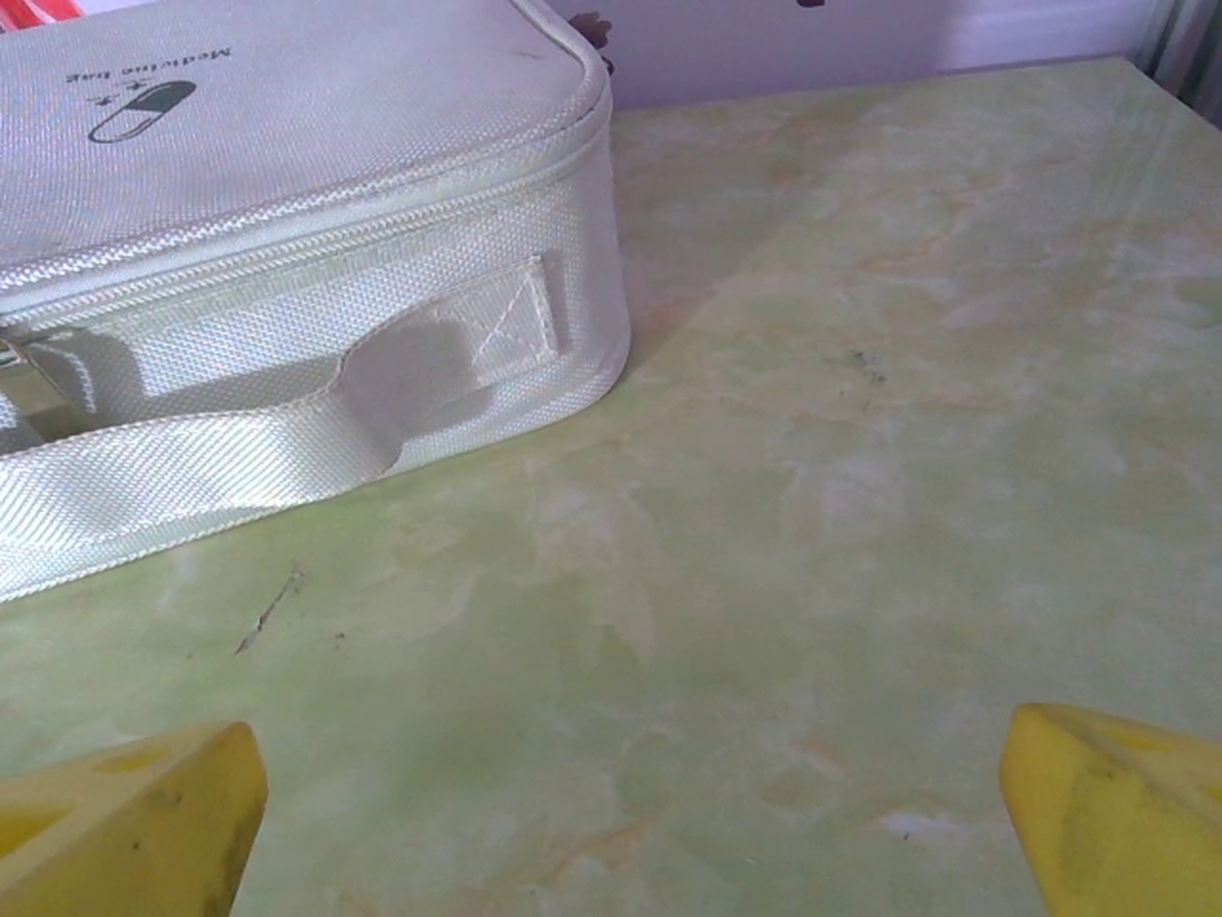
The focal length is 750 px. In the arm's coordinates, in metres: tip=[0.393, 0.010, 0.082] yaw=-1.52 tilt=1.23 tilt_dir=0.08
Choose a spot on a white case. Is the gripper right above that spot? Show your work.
White case: at (312, 266)
Where the gripper would land: (664, 909)
Gap right in the picture: about -0.070 m
Gap up in the picture: about 0.113 m
Picture right, in the arm's axes = (cos(yaw), sin(yaw)) = (cos(-1.52), sin(-1.52)) = (0.051, -0.999)
Picture up, in the arm's axes = (-sin(yaw), cos(yaw)) = (0.999, 0.051)
Move = gap right * picture right + gap up * picture up = -0.070 * (0.051, -0.999) + 0.113 * (0.999, 0.051) = (0.109, 0.076) m
New position = tip + move = (0.393, 0.010) + (0.109, 0.076) = (0.502, 0.086) m
Length of the move = sqrt(0.109^2 + 0.076^2) = 0.133 m
Lined up (within 0.02 m)? 0.133 >= 0.02, so no
